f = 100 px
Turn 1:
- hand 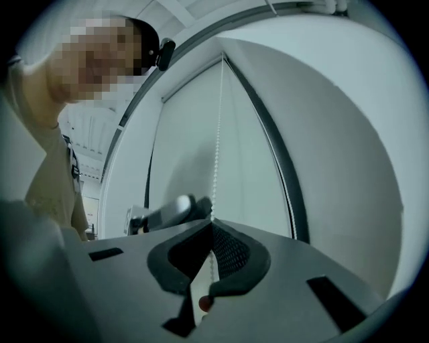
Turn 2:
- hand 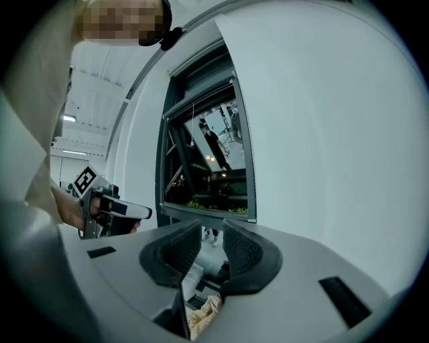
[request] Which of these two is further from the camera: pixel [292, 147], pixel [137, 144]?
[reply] pixel [137, 144]
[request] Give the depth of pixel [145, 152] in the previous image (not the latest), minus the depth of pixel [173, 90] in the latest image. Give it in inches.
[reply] -12.2 inches
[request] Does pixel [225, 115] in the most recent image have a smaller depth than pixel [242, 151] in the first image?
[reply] no
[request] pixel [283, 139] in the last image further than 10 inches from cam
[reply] no
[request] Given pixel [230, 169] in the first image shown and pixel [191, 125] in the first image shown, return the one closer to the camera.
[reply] pixel [230, 169] in the first image shown
